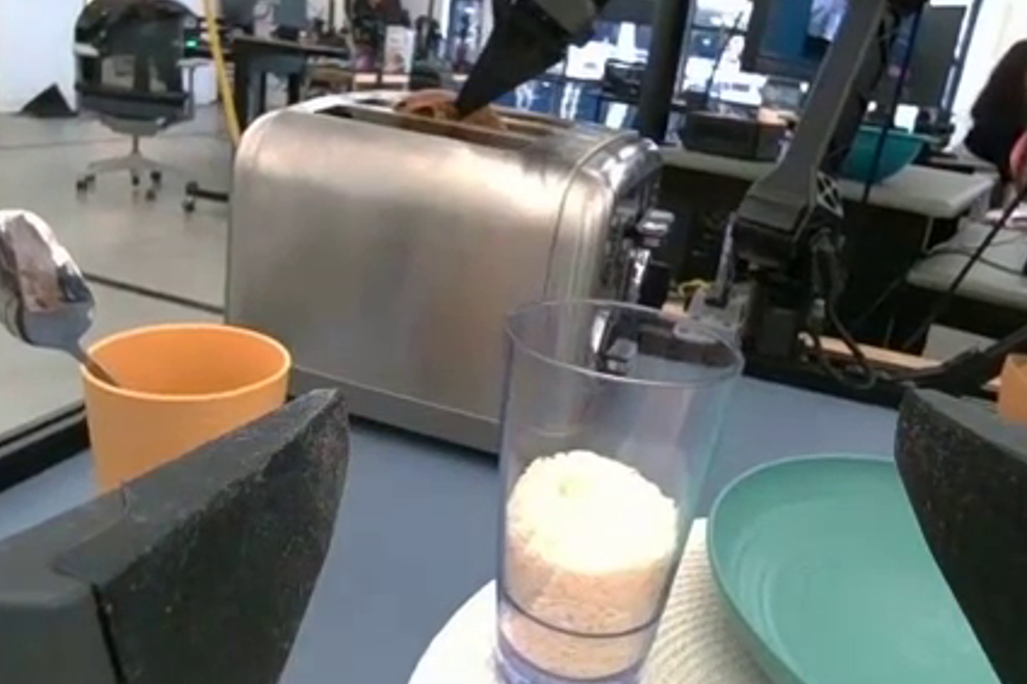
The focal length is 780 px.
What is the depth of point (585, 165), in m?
0.460
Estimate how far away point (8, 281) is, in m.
0.284
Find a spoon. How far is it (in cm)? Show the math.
Position in the image: (27, 283)
Edge pixels: (4, 324), (79, 270)
Apparent size = sqrt((79 - 4)**2 + (324 - 270)**2) = 92 px
True size ~ 3.4 cm
Distance from the camera = focal length * true size / apparent size = 780 * 3.4 / 92 = 28.8 cm
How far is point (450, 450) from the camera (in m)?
0.494
